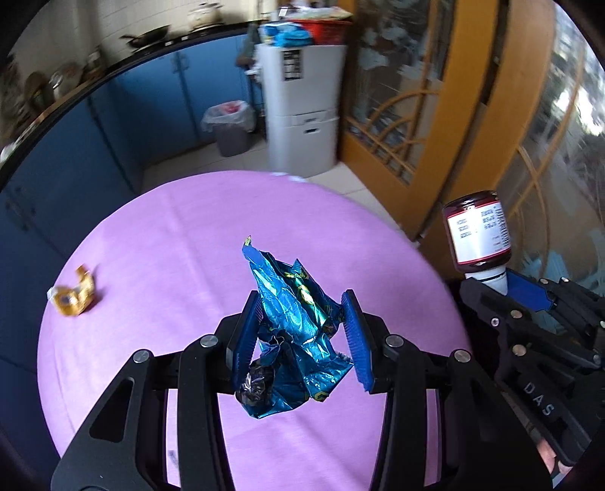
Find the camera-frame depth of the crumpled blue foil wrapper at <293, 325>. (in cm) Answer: 10.2
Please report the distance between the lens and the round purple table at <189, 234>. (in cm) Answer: 24.6
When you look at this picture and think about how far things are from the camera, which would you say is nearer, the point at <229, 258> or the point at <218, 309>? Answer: point at <218, 309>
